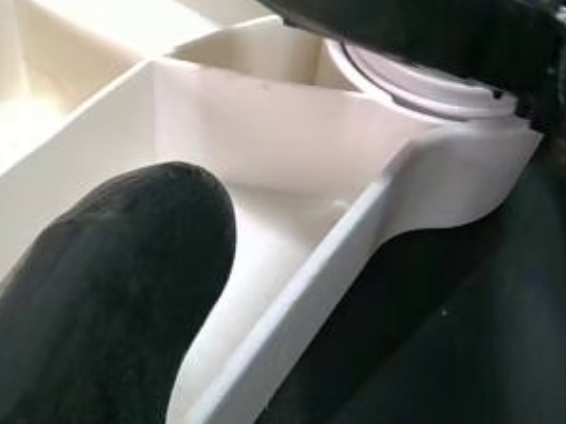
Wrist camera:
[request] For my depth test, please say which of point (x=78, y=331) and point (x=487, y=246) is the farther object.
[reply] Point (x=487, y=246) is deeper.
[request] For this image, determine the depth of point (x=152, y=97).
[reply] Somewhere near 156 mm.
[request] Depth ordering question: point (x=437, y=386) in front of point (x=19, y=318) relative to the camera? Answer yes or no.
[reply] No
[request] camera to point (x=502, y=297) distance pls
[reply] The camera is 171 mm from point (x=502, y=297).
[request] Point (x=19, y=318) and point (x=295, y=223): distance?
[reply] 104 mm
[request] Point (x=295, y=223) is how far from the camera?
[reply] 166 mm from the camera.
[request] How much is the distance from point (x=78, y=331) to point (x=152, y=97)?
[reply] I get 97 mm.
